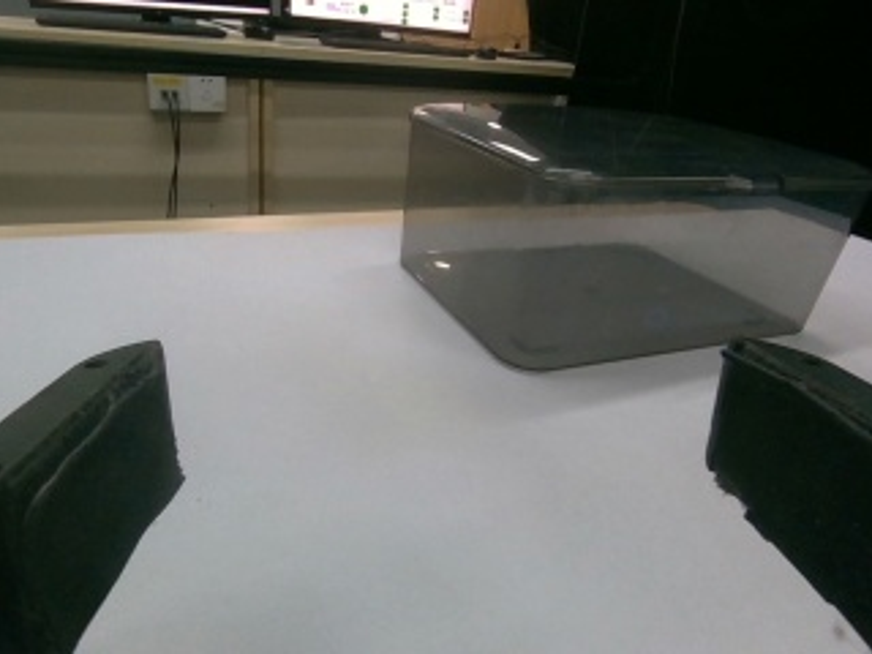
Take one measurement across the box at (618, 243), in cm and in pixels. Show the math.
Real size ≈ 25.4 cm
Opposite edges: (403, 225), (832, 261)
Size in the image = √((832 − 403)² + (261 − 225)²) = 431 px
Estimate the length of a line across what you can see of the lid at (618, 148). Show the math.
Real size ≈ 23.5 cm
Opposite edges: (452, 136), (862, 167)
Size in the image = √((862 − 452)² + (167 − 136)²) = 411 px
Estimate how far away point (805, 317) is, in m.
0.364
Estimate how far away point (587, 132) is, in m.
0.338
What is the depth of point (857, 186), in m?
0.318
